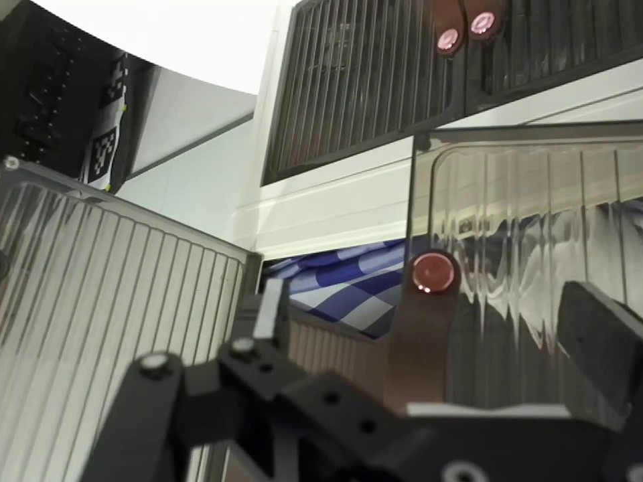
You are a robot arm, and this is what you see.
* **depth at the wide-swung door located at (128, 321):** 13.3 in
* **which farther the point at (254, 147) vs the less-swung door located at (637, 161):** the point at (254, 147)
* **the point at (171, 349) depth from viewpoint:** 14.2 in
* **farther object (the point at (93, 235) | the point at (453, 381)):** the point at (93, 235)
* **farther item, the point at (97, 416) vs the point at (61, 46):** the point at (61, 46)
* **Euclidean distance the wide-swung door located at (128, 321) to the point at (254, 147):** 7.4 in
